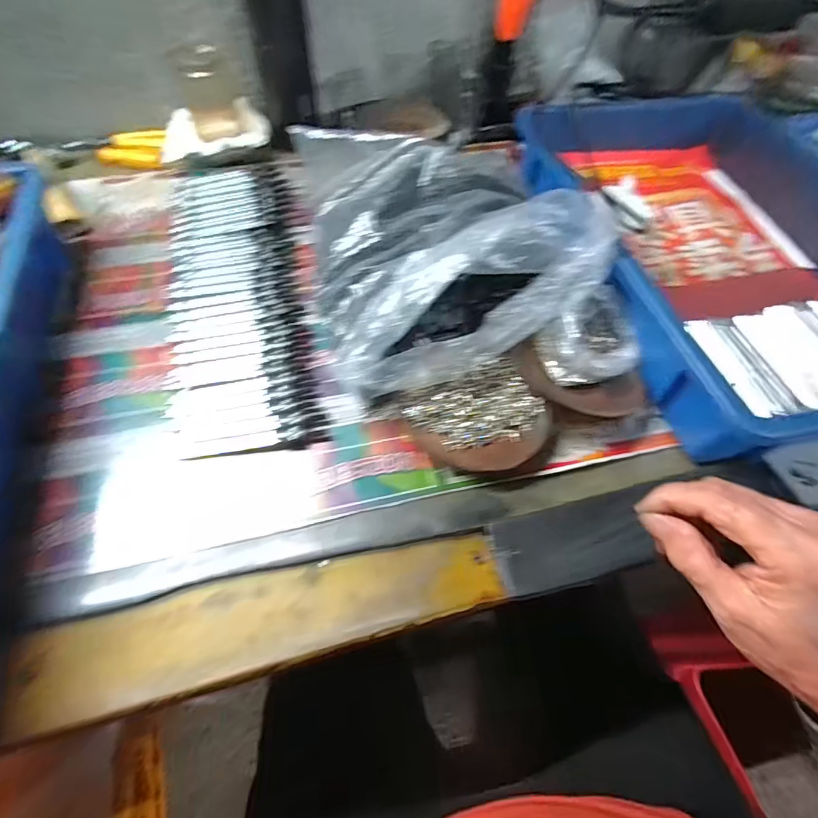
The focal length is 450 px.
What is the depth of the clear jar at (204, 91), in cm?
52.2
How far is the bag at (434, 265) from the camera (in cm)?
40.8
